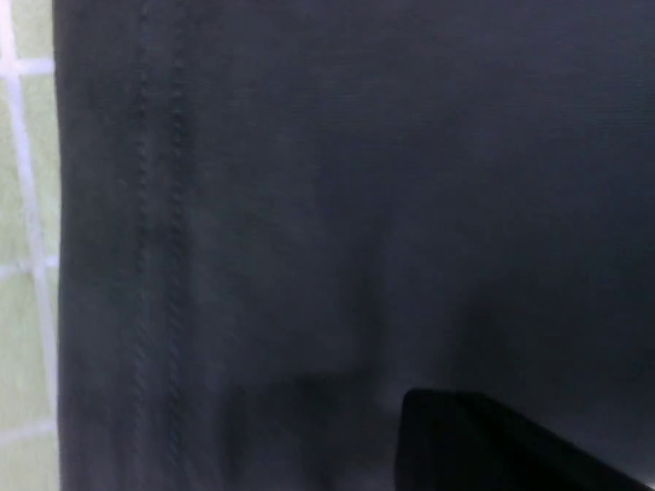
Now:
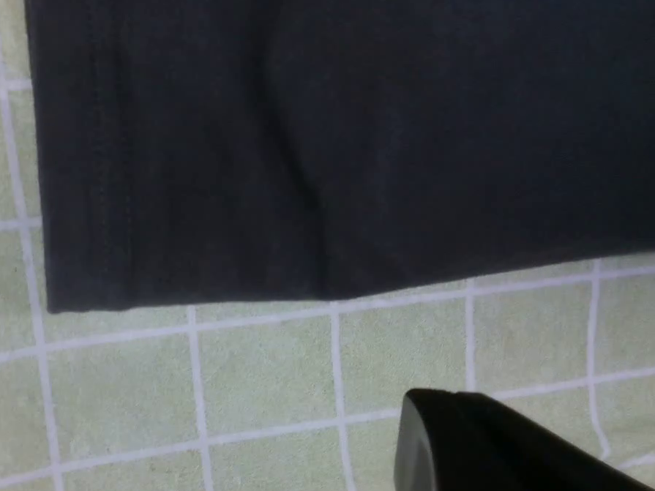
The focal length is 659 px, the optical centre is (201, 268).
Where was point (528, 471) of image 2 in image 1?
on the gripper
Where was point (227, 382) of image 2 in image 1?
out of view
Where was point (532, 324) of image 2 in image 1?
out of view
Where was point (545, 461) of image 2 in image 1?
on the gripper
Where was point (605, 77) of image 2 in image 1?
out of view
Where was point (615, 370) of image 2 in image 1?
out of view
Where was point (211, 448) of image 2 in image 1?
out of view
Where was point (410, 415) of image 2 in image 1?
on the gripper
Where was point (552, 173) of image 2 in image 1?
out of view
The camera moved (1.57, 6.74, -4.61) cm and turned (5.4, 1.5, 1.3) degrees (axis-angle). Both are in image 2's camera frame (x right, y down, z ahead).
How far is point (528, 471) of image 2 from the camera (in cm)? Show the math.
Same point in image 1: it moves with the camera, so can't triangulate
Depth ~ 9.1 cm
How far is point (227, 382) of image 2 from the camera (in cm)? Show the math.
Same point in image 1: out of view, so can't triangulate
Depth ~ 21.8 cm
